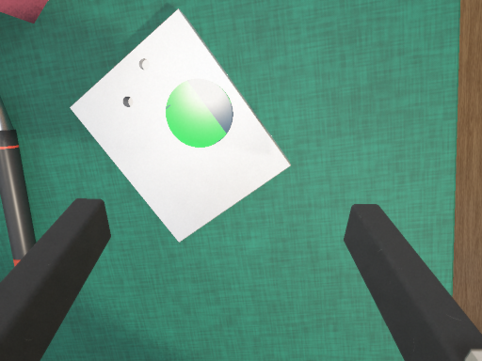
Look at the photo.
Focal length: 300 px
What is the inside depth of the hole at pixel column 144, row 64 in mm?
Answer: 5 millimetres
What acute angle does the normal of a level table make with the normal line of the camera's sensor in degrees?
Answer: 15 degrees
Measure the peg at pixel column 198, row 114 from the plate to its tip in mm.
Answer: 6 millimetres
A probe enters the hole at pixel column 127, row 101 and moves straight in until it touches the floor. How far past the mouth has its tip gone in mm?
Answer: 8 millimetres
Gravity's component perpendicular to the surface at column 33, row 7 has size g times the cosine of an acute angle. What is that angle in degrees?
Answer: 90 degrees
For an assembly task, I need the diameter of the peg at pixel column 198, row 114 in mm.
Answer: 40 millimetres
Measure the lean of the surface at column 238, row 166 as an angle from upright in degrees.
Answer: 90 degrees
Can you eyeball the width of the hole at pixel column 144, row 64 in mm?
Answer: 7 millimetres
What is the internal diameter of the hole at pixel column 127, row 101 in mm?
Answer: 7 millimetres
